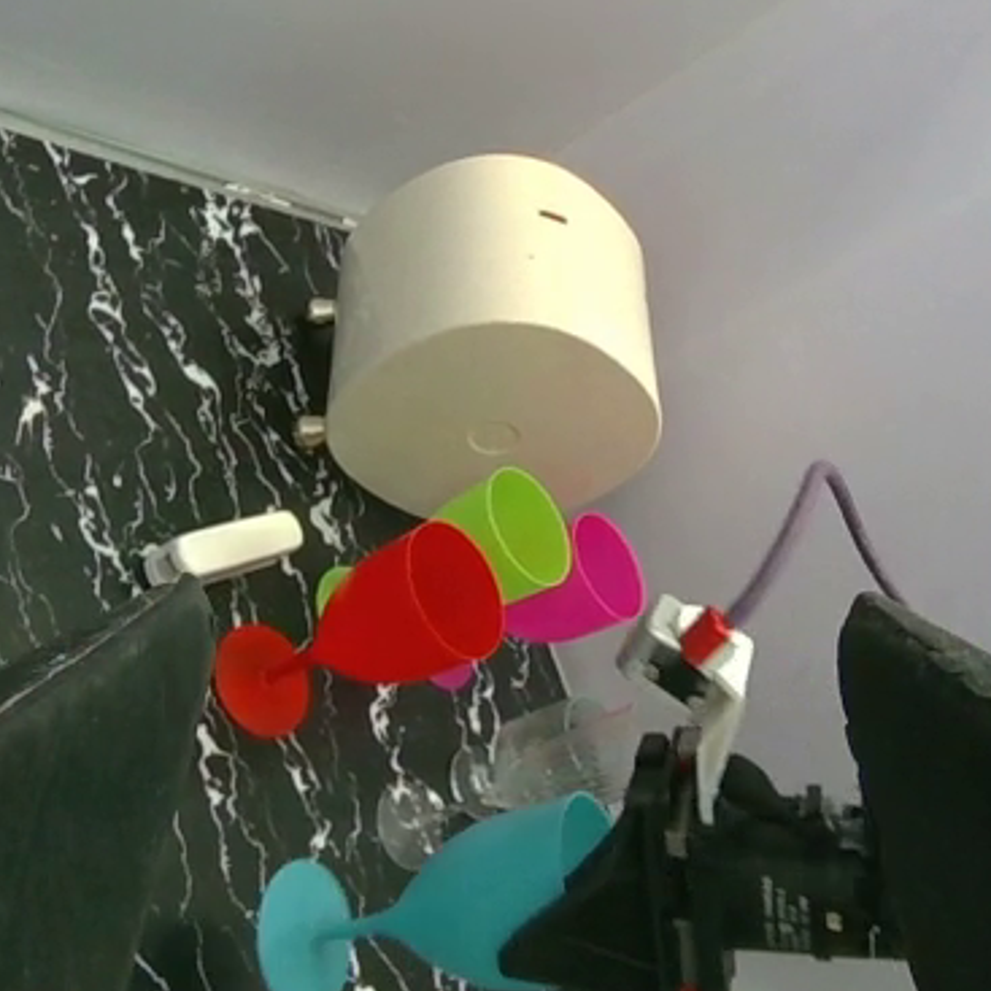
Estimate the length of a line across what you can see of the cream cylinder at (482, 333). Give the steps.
Real size ~ 22.3 cm
Edges: (335, 339), (648, 327)
Apparent size = sqrt((648 - 335)**2 + (339 - 327)**2) = 313 px
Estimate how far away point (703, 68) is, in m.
0.956
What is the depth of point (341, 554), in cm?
78.1
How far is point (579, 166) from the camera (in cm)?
102.7
